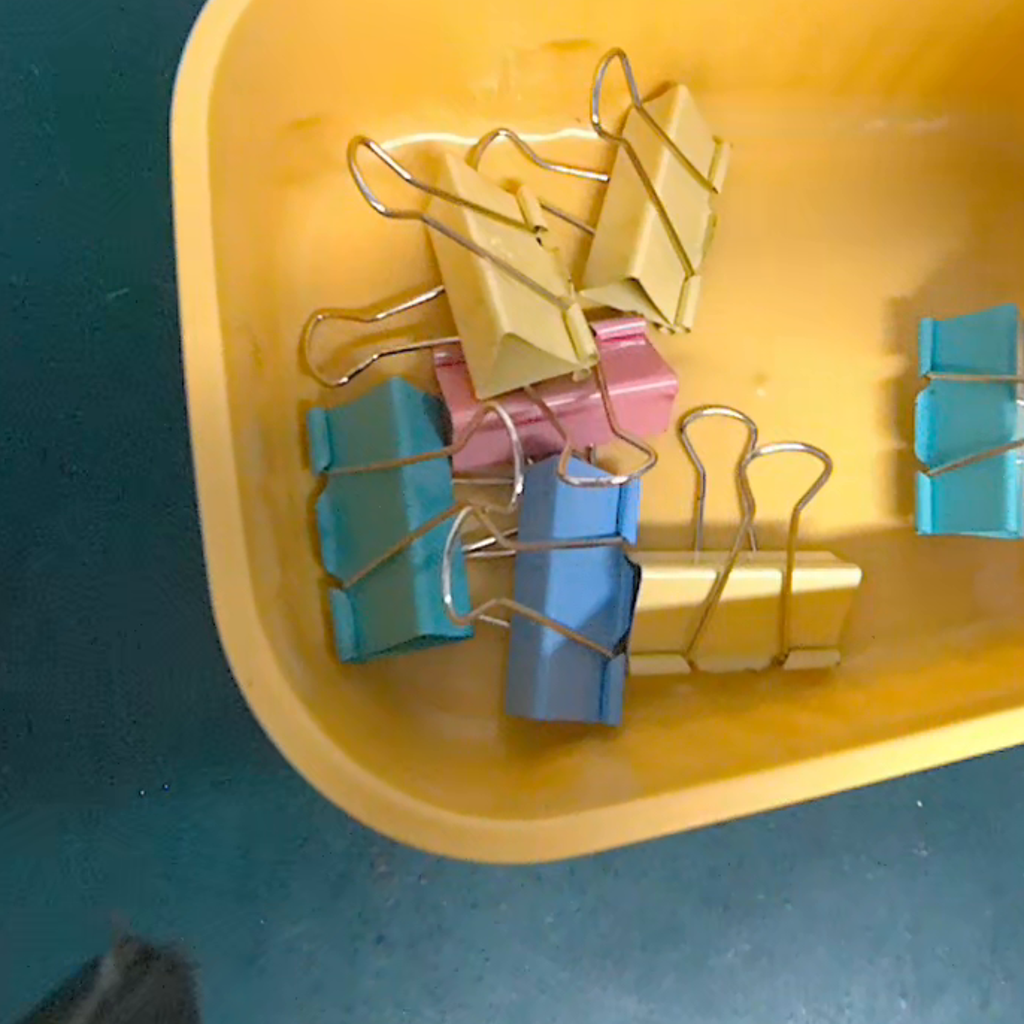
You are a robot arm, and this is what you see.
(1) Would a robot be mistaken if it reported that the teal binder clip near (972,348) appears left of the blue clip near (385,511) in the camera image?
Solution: yes
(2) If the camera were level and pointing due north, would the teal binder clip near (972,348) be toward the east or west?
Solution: east
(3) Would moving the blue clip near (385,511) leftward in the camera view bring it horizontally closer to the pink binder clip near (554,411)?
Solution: no
